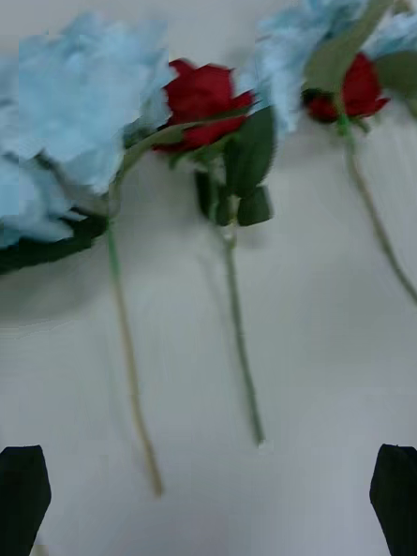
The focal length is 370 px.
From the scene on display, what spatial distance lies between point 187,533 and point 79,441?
0.11 metres

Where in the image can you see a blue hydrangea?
[82,116]

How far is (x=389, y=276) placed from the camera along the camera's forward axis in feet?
1.44

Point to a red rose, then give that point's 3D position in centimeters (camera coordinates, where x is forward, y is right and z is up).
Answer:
(202, 97), at (27.4, -0.4, 13.5)

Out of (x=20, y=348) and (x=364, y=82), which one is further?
(x=364, y=82)

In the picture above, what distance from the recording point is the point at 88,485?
246 millimetres

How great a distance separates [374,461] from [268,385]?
0.520 ft

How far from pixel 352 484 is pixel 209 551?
0.532ft

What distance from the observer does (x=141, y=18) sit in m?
0.33

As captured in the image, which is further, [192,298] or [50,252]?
[192,298]

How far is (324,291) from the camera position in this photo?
1.253 feet

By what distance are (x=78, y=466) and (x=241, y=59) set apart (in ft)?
1.31

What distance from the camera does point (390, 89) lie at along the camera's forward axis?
50.4 centimetres

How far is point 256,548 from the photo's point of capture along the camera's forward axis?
29.7cm

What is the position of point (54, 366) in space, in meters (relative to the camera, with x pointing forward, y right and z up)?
(0.248, -0.103, -0.059)

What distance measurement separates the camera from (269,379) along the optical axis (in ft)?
1.08

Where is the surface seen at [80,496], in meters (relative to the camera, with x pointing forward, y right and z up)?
(0.242, -0.085, -0.144)

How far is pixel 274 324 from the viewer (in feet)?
1.12

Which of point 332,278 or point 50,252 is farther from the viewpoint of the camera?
point 332,278
